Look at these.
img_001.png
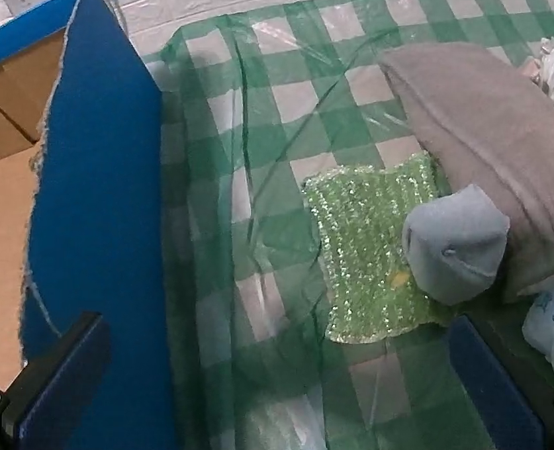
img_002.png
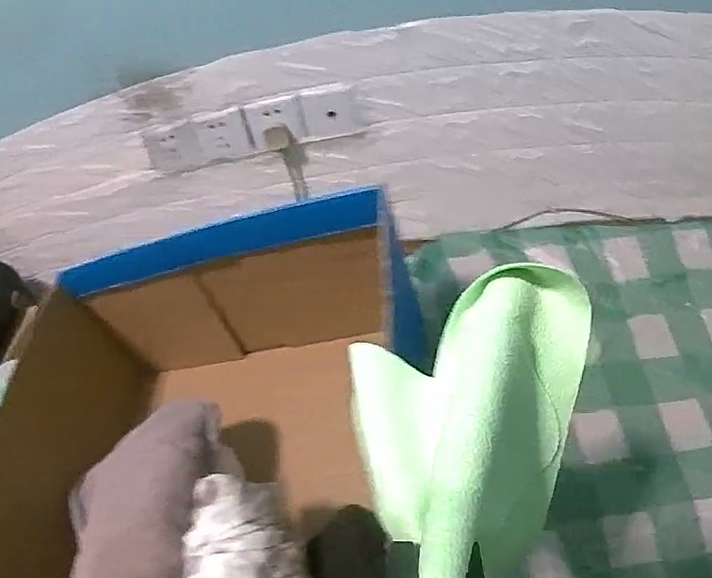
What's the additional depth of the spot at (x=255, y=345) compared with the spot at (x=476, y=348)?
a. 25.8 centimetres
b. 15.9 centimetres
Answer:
a
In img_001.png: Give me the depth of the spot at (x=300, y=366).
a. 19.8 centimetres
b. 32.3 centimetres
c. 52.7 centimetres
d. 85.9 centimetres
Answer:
a
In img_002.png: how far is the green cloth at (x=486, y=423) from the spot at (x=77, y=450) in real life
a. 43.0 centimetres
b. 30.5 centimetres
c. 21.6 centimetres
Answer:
b
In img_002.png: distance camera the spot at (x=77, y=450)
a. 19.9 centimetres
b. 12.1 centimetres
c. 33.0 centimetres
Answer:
c
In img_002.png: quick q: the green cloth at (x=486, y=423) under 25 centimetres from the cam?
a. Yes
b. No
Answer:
a
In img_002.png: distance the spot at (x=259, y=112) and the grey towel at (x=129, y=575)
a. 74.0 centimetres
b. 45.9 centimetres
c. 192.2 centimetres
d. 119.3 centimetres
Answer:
a
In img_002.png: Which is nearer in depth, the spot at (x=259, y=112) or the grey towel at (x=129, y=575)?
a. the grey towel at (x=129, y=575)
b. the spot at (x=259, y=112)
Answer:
a
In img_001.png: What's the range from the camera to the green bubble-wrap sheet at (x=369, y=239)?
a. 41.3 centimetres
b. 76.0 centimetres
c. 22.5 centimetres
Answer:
c
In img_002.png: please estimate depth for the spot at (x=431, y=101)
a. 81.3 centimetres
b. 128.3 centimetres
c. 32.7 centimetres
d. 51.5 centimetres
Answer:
a
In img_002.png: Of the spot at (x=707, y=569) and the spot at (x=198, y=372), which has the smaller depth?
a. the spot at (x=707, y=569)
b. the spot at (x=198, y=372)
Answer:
a
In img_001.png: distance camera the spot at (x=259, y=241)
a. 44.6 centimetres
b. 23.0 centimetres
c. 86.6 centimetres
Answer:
b
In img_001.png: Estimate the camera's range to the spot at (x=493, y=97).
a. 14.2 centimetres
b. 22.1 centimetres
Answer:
b
